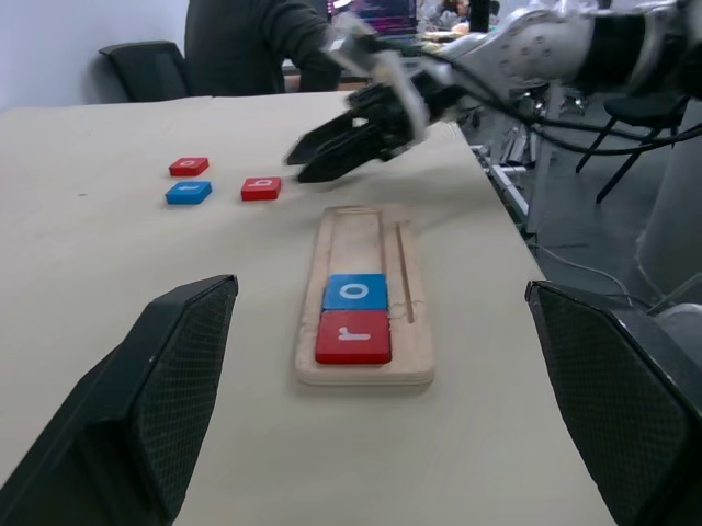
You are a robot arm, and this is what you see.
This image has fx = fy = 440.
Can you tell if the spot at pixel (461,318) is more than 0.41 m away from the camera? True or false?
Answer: False
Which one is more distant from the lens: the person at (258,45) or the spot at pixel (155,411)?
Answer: person at (258,45)
